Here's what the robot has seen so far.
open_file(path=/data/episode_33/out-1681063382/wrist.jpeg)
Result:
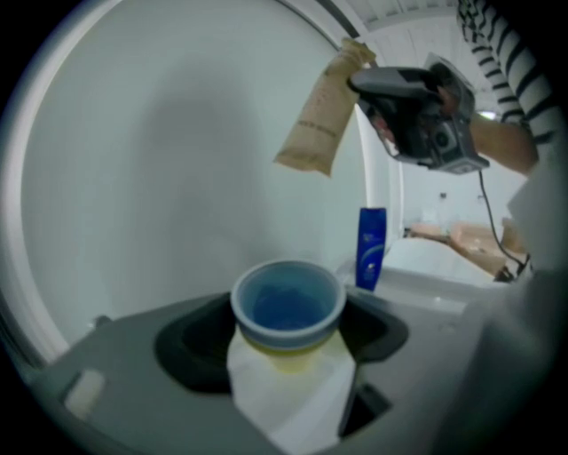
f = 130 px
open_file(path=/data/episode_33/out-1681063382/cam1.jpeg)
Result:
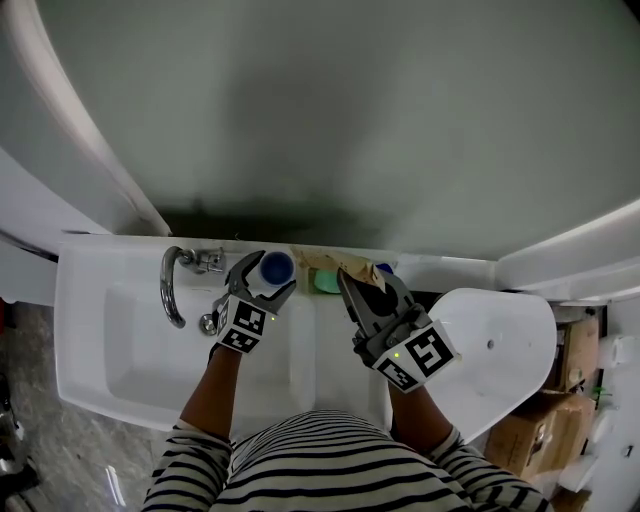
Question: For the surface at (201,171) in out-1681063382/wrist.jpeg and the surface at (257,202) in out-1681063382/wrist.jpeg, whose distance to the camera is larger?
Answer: surface at (257,202) in out-1681063382/wrist.jpeg

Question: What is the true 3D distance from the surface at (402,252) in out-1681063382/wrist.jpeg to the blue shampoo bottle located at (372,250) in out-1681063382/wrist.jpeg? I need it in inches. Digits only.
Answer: 38.9

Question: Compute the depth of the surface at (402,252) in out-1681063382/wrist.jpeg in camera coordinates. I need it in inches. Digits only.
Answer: 33.0

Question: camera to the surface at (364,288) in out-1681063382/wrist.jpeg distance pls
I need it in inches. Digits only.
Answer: 9.4

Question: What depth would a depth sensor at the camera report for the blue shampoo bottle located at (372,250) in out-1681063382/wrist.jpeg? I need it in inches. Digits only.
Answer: 8.7

